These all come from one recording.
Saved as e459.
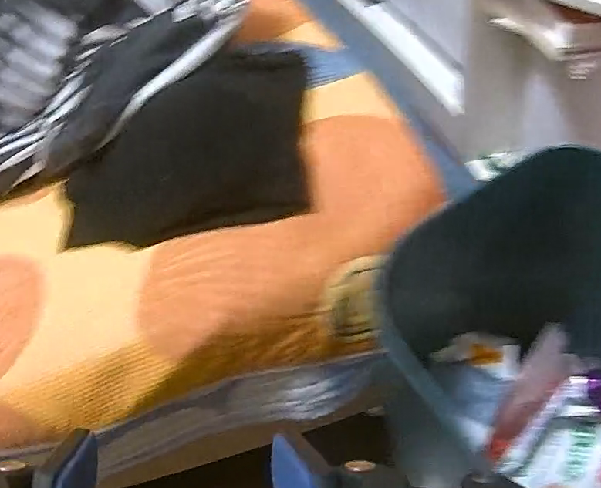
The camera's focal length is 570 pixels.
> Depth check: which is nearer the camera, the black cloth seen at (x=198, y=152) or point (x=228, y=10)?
black cloth seen at (x=198, y=152)
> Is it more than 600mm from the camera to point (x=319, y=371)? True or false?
False
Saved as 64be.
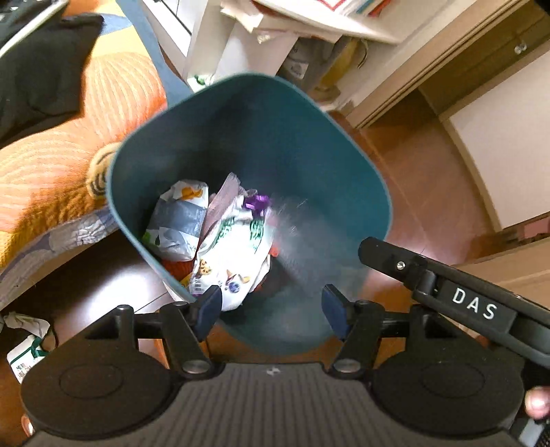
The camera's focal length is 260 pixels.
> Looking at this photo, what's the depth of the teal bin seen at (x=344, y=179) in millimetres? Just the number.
300
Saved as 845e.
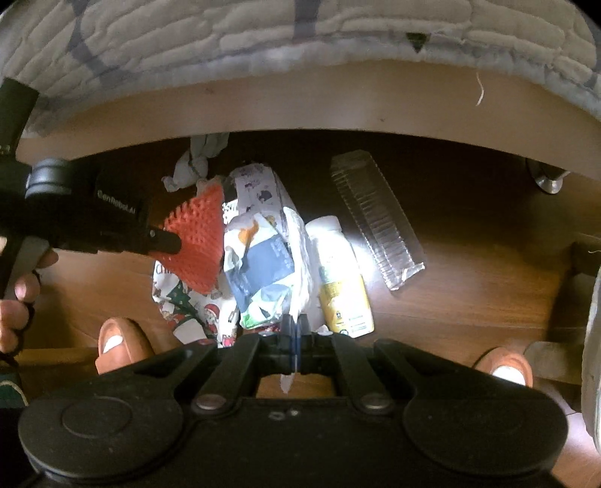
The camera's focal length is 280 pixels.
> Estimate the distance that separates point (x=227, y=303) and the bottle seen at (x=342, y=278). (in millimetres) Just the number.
143
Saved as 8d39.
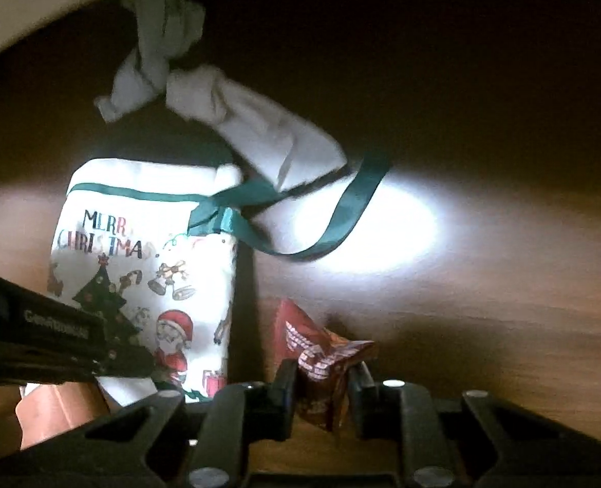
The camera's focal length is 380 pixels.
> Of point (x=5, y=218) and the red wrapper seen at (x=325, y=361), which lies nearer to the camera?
red wrapper seen at (x=325, y=361)
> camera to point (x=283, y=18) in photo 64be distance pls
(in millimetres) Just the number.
427
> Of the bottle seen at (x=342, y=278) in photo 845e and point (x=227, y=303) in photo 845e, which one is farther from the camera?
point (x=227, y=303) in photo 845e
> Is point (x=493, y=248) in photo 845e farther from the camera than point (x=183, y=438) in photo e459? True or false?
False
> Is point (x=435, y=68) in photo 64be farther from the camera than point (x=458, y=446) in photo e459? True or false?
True
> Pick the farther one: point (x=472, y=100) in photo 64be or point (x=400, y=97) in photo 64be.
point (x=472, y=100) in photo 64be
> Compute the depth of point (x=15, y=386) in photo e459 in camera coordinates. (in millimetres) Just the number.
403
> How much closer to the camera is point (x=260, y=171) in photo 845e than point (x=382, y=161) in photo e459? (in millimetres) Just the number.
148
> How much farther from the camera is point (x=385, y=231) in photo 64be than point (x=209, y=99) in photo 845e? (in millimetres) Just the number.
104
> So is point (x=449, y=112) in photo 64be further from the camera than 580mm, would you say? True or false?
True
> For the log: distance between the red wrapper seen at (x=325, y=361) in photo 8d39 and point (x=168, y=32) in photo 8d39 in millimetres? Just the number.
303
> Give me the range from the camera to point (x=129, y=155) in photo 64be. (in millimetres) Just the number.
174
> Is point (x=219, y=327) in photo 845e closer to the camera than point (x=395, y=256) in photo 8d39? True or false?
False
